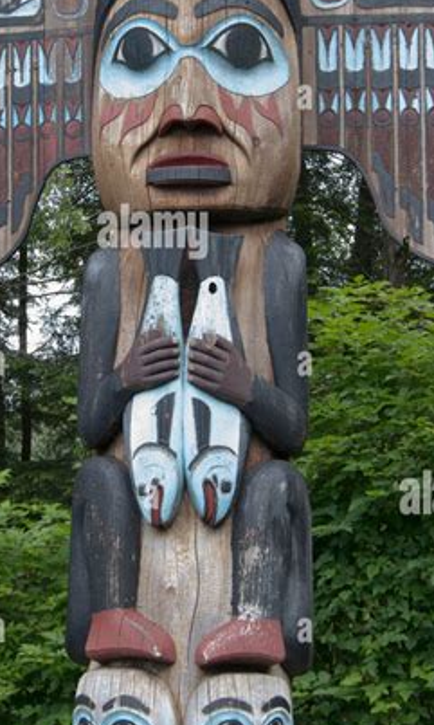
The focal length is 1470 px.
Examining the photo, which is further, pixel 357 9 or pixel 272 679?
pixel 357 9

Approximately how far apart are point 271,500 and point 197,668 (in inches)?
21.8

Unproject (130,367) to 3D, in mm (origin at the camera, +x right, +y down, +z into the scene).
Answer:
(-279, 14, 4755)

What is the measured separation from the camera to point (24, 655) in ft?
20.9

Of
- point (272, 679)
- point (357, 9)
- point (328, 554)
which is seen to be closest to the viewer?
point (272, 679)

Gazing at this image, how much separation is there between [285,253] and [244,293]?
21cm

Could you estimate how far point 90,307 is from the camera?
498 centimetres

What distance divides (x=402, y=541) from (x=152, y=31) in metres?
2.67

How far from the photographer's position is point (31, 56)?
5578 mm

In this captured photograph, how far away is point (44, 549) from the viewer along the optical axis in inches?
270

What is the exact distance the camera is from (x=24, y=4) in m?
5.61

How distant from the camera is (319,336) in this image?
716 centimetres

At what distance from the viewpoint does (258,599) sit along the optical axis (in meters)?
4.53

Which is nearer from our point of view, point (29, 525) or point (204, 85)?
point (204, 85)

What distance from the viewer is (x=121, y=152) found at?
4912mm

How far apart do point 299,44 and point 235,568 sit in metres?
1.88

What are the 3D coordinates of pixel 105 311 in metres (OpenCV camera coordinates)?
(-0.38, -0.17, 4.95)

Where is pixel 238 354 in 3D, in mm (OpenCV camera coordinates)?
(69, -27, 4728)

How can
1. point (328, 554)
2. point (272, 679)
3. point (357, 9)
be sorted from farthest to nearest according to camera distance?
point (328, 554) → point (357, 9) → point (272, 679)

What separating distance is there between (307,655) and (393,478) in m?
2.00

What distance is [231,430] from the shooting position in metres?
4.65

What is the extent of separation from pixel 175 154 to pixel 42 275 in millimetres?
8827

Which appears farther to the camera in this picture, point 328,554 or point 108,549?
point 328,554
